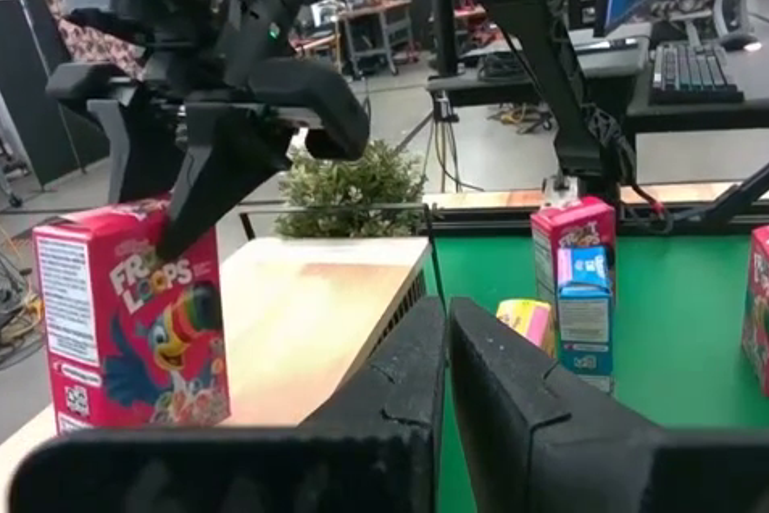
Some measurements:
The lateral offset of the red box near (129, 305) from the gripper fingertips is 13.3 centimetres left.
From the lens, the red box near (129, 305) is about 23.7 centimetres away.
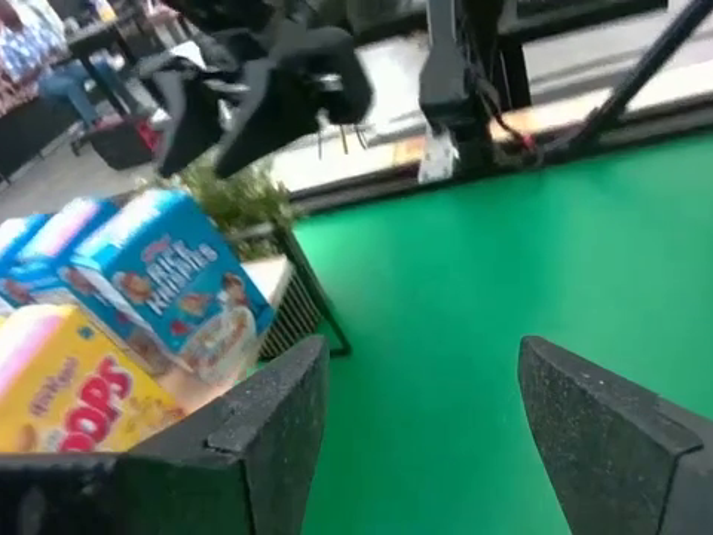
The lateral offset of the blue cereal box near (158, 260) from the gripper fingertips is 14.7 centimetres left.
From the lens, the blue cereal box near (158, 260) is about 29.2 centimetres away.
